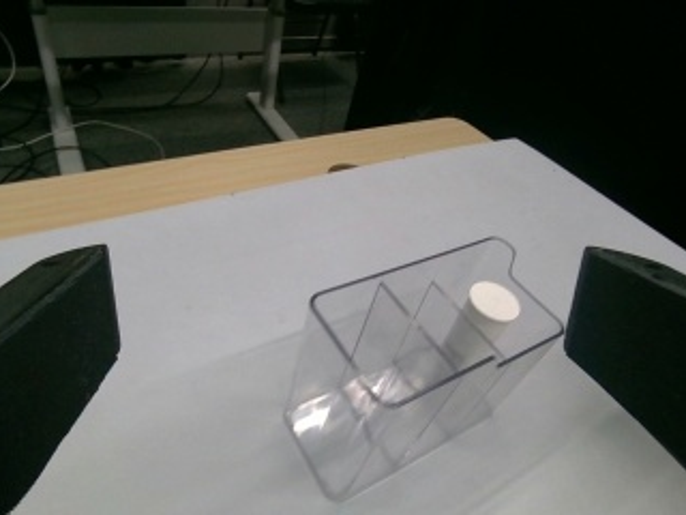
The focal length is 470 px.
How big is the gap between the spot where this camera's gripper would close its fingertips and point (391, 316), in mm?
128

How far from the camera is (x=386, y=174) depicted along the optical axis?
0.481 m

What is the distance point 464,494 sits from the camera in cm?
26.4

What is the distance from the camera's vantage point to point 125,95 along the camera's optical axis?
167.6 centimetres

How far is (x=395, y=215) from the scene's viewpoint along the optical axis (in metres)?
0.436

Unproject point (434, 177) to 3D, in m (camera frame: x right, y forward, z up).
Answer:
(0.095, 0.498, 0.085)

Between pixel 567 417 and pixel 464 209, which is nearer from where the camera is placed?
pixel 567 417

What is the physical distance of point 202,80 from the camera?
1.888 metres

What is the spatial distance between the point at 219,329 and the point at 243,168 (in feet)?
0.718

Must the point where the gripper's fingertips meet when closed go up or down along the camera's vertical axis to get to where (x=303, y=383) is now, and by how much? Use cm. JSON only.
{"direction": "down", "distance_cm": 5.7}

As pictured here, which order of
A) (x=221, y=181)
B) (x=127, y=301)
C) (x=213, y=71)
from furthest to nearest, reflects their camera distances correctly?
(x=213, y=71) → (x=221, y=181) → (x=127, y=301)

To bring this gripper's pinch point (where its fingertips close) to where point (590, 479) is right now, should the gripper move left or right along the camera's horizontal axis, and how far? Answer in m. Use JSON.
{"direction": "right", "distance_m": 0.147}

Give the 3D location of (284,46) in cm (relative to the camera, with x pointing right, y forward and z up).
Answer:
(-28.4, 219.1, 100.9)

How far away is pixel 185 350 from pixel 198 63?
6.633ft

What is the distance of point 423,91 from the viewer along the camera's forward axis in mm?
1343

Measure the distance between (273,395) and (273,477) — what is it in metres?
0.048

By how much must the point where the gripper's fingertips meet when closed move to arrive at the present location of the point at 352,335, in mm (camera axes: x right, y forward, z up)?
(2, 128, -34)

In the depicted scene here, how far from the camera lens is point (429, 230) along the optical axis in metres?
0.433

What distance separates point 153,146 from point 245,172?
118.9 cm

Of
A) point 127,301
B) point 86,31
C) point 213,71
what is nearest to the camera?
point 127,301

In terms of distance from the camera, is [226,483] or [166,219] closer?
[226,483]

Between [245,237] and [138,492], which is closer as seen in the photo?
[138,492]

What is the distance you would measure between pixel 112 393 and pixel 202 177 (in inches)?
9.75

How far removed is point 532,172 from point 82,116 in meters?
1.524

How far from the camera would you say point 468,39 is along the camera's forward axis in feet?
3.933

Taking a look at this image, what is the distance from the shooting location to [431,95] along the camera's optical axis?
136.0 centimetres

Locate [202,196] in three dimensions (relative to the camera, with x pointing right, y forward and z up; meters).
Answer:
(-0.132, 0.425, 0.057)
